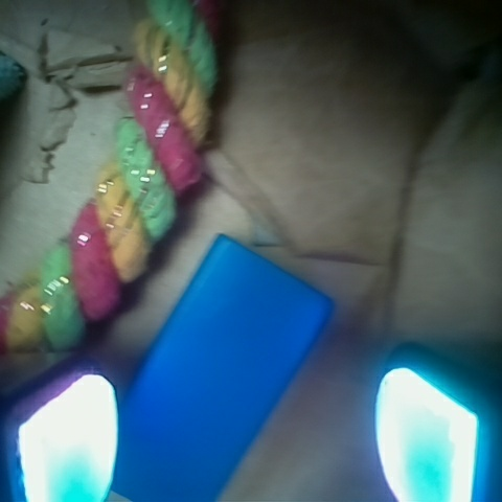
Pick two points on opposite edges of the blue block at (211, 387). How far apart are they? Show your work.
Real size: about 3.0 cm
Endpoints: (150, 351), (266, 420)
Size in pixels = sqrt((266 - 150)^2 + (420 - 351)^2) = 135 px
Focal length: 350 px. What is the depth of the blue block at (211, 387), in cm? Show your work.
Depth = focal length * real size / size in pixels = 350 * 3.0 / 135 = 7.8 cm
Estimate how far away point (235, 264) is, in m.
0.076
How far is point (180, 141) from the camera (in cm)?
7.2
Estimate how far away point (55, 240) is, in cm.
8.7
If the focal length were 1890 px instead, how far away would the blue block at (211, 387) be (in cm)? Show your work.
Depth = focal length * real size / size in pixels = 1890 * 3.0 / 135 = 42.0 cm
